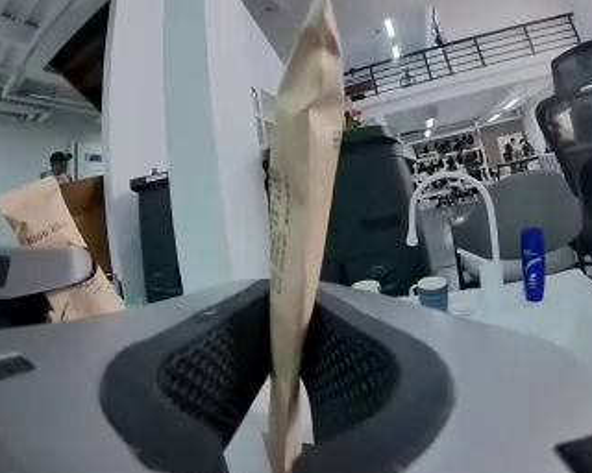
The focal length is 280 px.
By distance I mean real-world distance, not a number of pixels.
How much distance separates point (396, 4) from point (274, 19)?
3098 mm

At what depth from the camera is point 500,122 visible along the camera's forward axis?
509.8 cm

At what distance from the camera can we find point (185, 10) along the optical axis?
2.271ft

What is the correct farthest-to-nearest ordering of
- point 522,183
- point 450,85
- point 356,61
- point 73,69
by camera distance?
point 356,61
point 450,85
point 73,69
point 522,183

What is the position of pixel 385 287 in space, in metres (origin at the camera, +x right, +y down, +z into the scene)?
(0.297, 0.179, 0.956)

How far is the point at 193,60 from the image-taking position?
71.6cm

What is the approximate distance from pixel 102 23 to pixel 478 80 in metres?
6.294

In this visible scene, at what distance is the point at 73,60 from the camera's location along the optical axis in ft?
6.309

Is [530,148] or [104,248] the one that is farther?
[530,148]

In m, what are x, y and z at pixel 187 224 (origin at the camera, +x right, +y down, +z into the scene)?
(-0.327, -0.026, 0.831)

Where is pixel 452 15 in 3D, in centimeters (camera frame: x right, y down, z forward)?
(346.7, -440.8, 419.3)

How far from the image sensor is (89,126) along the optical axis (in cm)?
345.1

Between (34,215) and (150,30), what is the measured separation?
82.34 inches

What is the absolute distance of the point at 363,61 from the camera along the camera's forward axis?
18.361ft

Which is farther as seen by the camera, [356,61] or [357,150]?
[356,61]

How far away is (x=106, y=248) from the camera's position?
1555 mm

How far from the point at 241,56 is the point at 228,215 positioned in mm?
590

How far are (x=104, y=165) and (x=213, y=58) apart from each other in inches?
43.76

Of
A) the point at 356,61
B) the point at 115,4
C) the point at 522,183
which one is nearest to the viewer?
the point at 522,183

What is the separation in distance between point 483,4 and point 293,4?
4490 mm

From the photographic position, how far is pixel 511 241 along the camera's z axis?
2.573 ft

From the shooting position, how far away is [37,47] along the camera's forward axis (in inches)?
59.91

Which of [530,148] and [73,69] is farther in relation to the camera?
[530,148]
